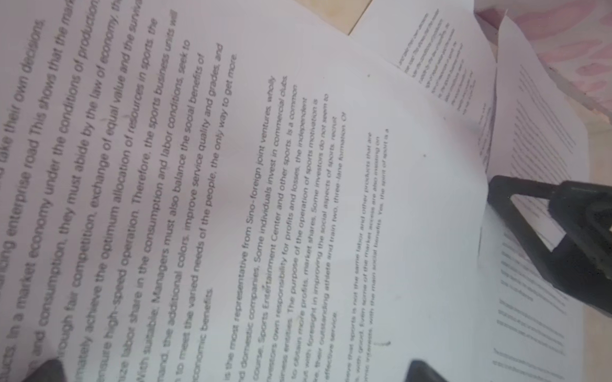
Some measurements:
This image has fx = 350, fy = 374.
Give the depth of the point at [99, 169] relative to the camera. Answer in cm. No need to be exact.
10 cm.

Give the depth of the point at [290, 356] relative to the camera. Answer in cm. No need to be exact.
15 cm.

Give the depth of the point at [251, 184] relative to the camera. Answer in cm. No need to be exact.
14 cm.

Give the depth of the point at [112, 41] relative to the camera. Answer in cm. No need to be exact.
10 cm.

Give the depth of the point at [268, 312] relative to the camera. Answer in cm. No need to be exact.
14 cm.

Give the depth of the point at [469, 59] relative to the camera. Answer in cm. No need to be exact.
28 cm.

